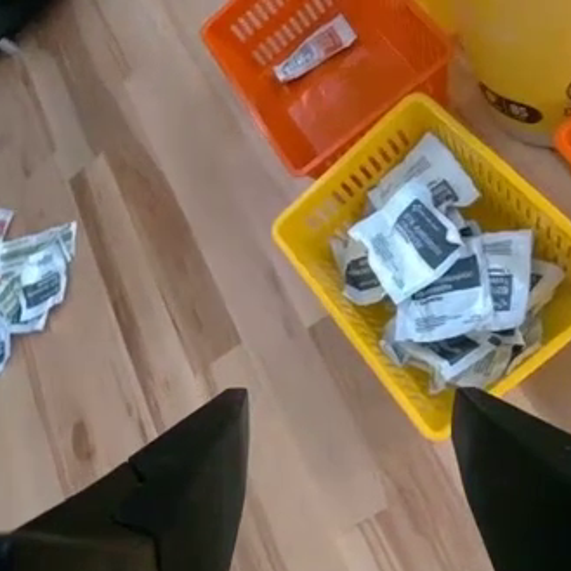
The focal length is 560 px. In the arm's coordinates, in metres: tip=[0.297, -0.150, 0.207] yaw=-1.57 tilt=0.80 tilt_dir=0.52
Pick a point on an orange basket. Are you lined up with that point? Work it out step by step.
Orange basket: at (316, 111)
Going straight down, the gripper lands at: (510, 464)
Offset right in the picture ≈ -0.104 m
Offset up in the picture ≈ 0.243 m
Picture right, in the arm's axes = (cos(yaw), sin(yaw)) = (cos(-1.57), sin(-1.57)) = (0.001, -1.000)
Picture up, in the arm's axes = (-sin(yaw), cos(yaw)) = (1.000, 0.001)
Move = offset right × picture right + offset up × picture up = -0.104 × (0.001, -1.000) + 0.243 × (1.000, 0.001) = (0.243, 0.104) m
New position = tip + move = (0.297, -0.150) + (0.243, 0.104) = (0.540, -0.046) m
Length of the move = √(0.243² + 0.104²) = 0.264 m
Lined up (within 0.02 m)? 0.264 ≥ 0.02, so no
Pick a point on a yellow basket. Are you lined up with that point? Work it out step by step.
Yellow basket: at (512, 207)
Going straight down, the gripper lands at: (510, 464)
Offset right in the picture ≈ 0.019 m
Offset up in the picture ≈ 0.126 m
Picture right, in the arm's axes = (cos(yaw), sin(yaw)) = (cos(-1.57), sin(-1.57)) = (0.001, -1.000)
Picture up, in the arm's axes = (-sin(yaw), cos(yaw)) = (1.000, 0.001)
Move = offset right × picture right + offset up × picture up = 0.019 × (0.001, -1.000) + 0.126 × (1.000, 0.001) = (0.126, -0.019) m
New position = tip + move = (0.297, -0.150) + (0.126, -0.019) = (0.423, -0.169) m
Length of the move = √(0.126² + (-0.019)²) = 0.127 m
Lined up (within 0.02 m)? 0.127 ≥ 0.02, so no
